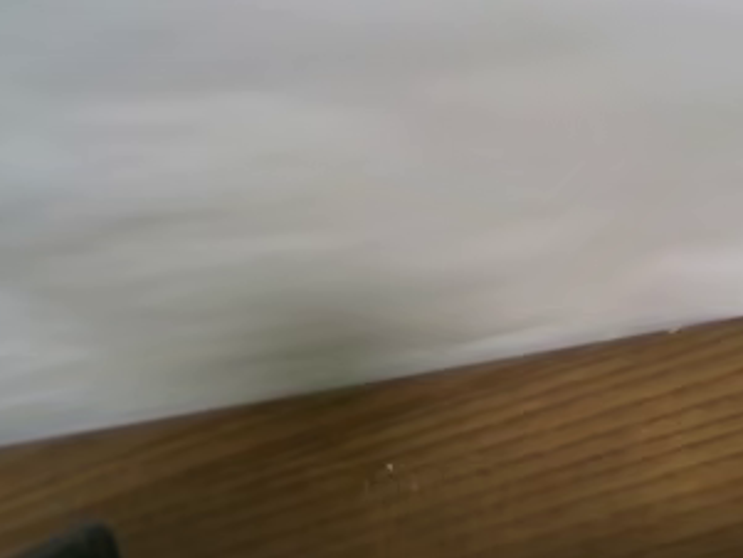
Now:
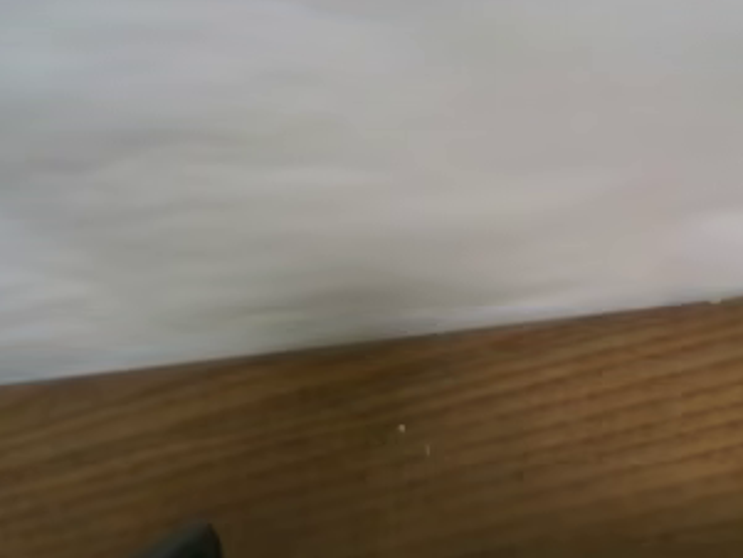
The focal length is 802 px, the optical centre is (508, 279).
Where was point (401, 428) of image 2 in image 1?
[389, 466]
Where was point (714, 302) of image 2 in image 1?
[673, 331]
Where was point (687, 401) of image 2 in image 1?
[652, 426]
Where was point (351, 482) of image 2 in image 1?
[346, 520]
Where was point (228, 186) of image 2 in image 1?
[219, 254]
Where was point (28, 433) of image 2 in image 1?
[38, 490]
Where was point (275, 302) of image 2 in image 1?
[266, 354]
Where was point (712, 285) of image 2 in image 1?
[670, 315]
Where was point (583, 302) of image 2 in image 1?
[553, 338]
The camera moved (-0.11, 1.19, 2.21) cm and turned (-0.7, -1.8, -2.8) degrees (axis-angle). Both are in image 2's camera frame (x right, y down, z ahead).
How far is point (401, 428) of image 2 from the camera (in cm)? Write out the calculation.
Match in image 1: (389, 466)
Lens distortion: small
Without the rotation = (389, 466) rotated by (0.7, 1.8, 2.8) degrees = (406, 450)
Disparity in y = 450 - 428 = 22 px
Pixels from centre = 450 - 279 = 171 px
Depth = (focal length · move down - pixels from centre · move ahead) / disparity = (802 · 1.19 - 171 · 2.21) / 22 = (954.38 - 377.91) / 22 = 576.47 / 22 = 26.2 cm
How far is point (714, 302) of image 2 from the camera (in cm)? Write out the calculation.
Match in image 1: (673, 331)
Lens distortion: small
Without the rotation = (673, 331) rotated by (0.7, 1.8, 2.8) degrees = (697, 330)
Disparity in y = 330 - 302 = 28 px
Pixels from centre = 330 - 279 = 51 px
Depth = (focal length · move down - pixels from centre · move ahead) / disparity = (802 · 1.19 - 51 · 2.21) / 28 = (954.38 - 112.71) / 28 = 841.67 / 28 = 30.1 cm
